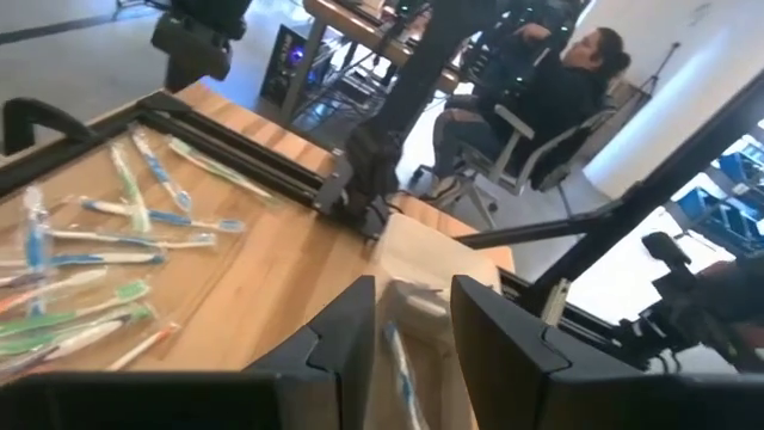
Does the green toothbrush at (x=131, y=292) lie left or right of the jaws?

left

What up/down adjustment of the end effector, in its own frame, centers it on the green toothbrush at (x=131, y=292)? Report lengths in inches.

down: 6 in

